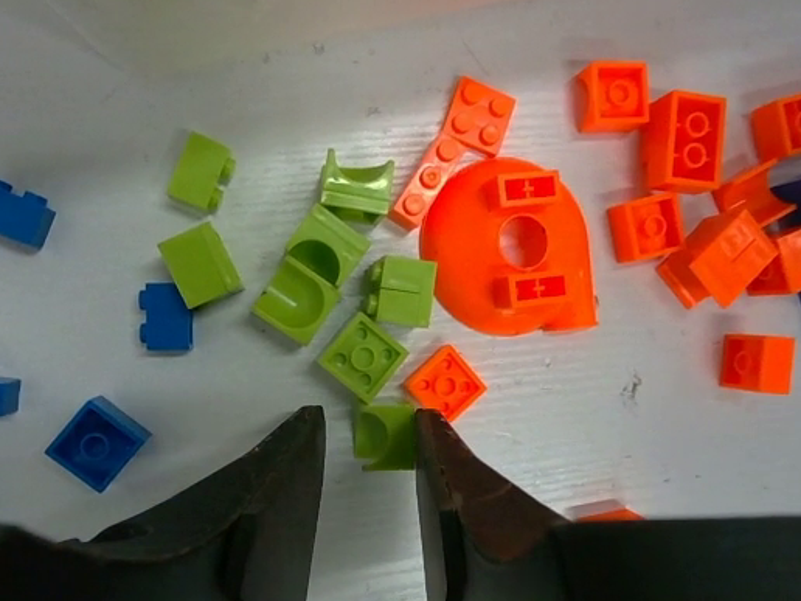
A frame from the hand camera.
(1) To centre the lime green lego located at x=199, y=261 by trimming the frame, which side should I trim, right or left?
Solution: Right.
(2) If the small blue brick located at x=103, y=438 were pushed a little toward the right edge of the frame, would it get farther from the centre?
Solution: No.
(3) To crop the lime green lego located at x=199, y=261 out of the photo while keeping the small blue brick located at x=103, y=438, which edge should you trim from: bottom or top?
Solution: Top.
